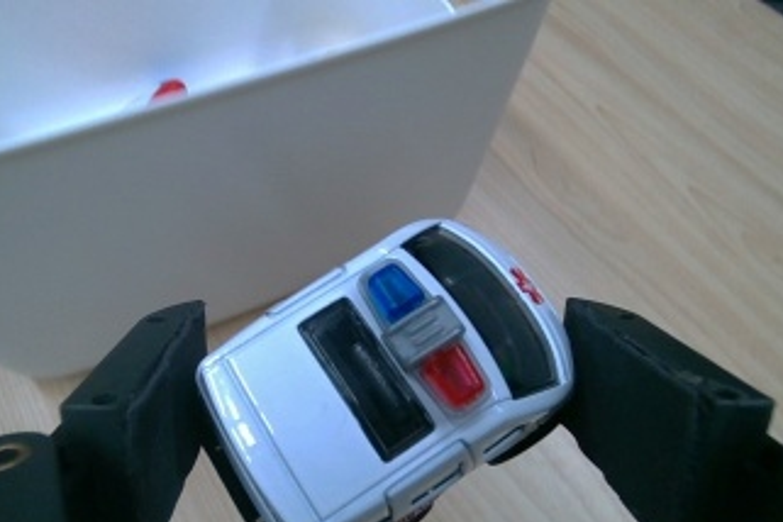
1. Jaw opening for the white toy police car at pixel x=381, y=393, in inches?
approx. 1.4 inches
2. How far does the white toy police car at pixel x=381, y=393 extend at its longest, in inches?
approx. 2.1 inches
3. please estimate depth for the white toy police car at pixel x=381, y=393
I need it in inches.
approx. 3.1 inches
